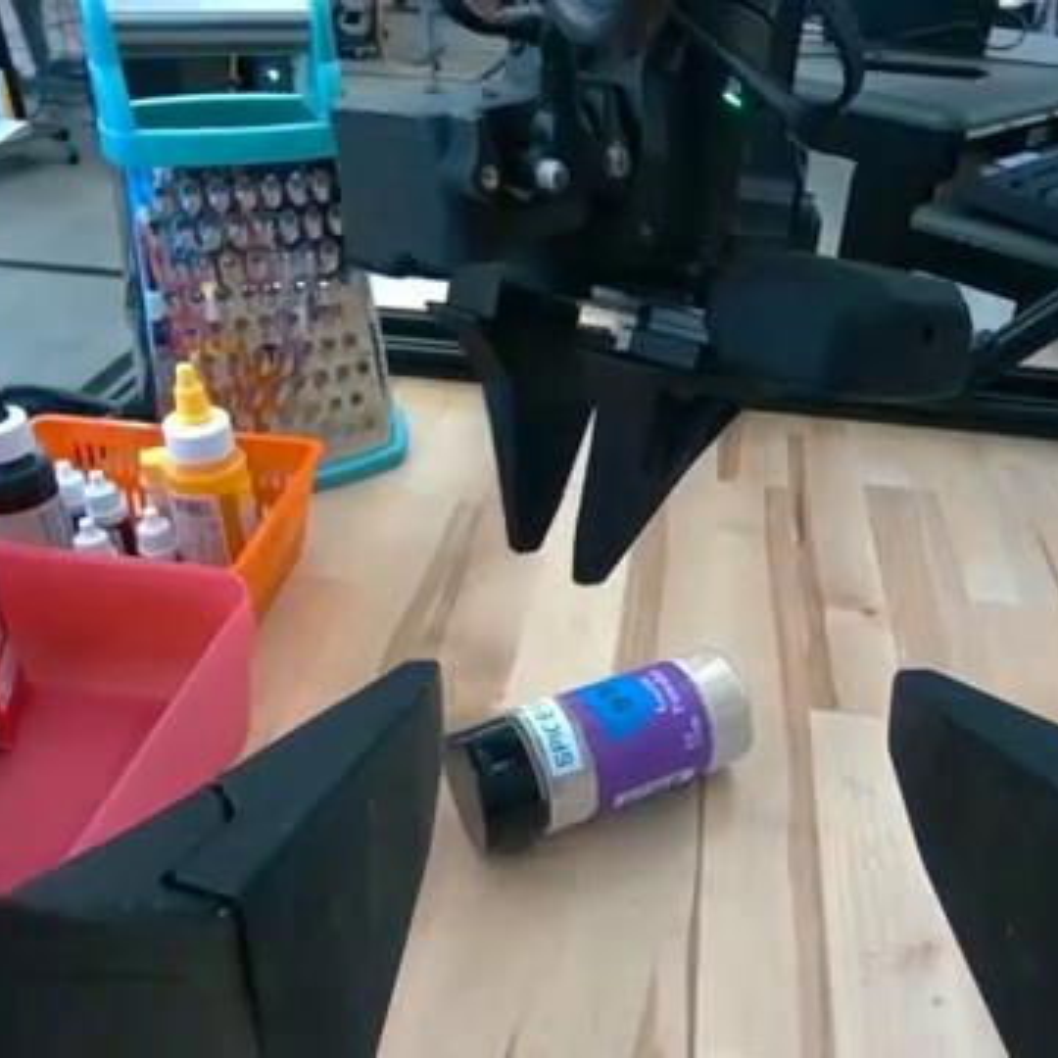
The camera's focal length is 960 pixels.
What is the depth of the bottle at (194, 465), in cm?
39.6
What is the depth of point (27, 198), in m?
3.75
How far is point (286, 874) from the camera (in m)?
0.07
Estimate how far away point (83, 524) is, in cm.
41.9
